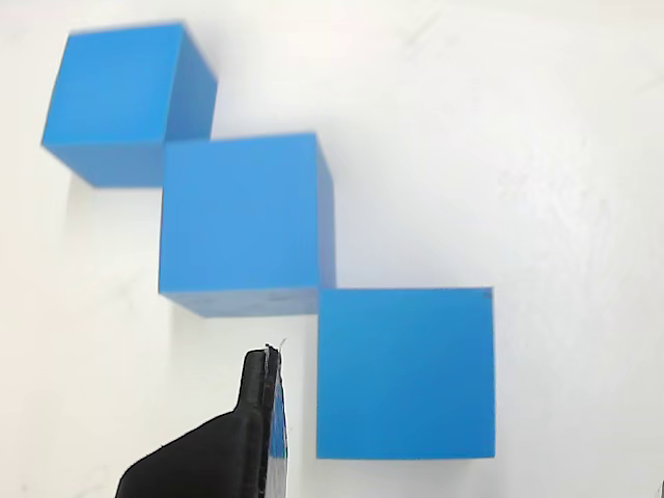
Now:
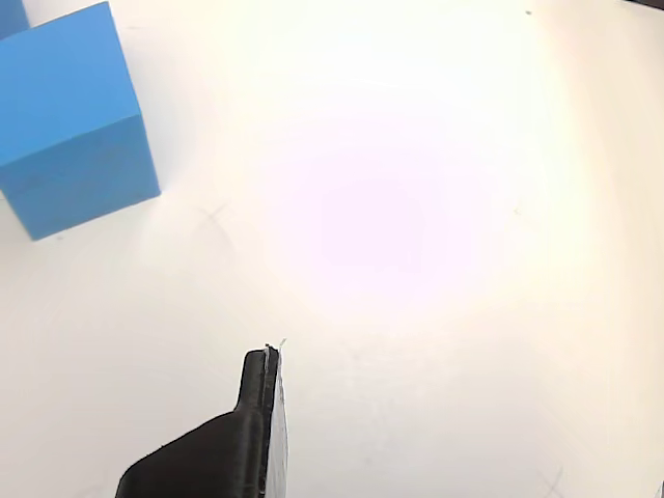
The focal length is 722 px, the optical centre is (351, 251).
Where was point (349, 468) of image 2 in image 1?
out of view
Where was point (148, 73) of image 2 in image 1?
[364, 142]
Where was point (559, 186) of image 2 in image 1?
out of view
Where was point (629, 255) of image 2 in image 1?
out of view
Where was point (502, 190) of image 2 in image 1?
out of view
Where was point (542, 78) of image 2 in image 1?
out of view
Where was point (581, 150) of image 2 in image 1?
out of view
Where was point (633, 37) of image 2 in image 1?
out of view
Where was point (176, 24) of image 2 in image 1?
[392, 86]
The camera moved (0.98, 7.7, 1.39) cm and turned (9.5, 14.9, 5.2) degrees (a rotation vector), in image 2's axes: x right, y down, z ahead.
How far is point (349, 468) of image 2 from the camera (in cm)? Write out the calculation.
In image 1: out of view, so can't triangulate
Depth by eye ≈ 21.3 cm
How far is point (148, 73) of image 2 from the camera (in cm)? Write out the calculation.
In image 1: (364, 142)
Lens distortion: too large to triangulate
Depth by eye ≈ 26.4 cm
